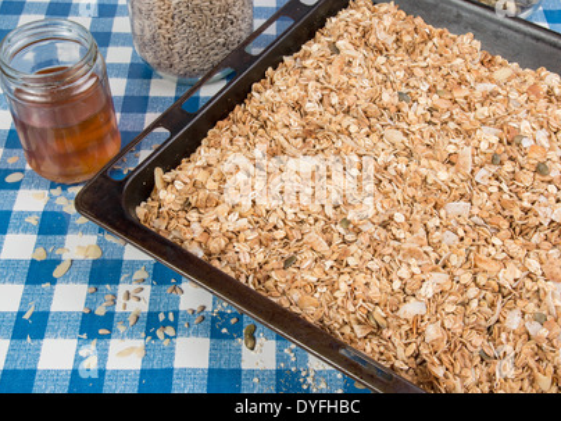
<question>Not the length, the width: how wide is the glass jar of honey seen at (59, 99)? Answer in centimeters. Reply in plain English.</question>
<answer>The glass jar of honey seen at (59, 99) has a width of 6.7 centimeters.</answer>
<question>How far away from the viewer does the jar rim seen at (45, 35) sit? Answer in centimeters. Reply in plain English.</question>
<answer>The jar rim seen at (45, 35) appears at a camera distance of 67.5 centimeters.</answer>
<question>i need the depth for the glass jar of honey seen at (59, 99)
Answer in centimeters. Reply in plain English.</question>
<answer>The distance between the lens and the glass jar of honey seen at (59, 99) is 63.5 centimeters.</answer>
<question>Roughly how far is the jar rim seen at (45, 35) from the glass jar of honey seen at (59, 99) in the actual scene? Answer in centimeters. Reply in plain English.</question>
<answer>The distance separating the jar rim seen at (45, 35) and the glass jar of honey seen at (59, 99) is roughly 6.5 centimeters.</answer>
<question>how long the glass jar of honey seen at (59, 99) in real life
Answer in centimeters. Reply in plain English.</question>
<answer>At full length, the glass jar of honey seen at (59, 99) measures close to 10.8 centimeters.</answer>
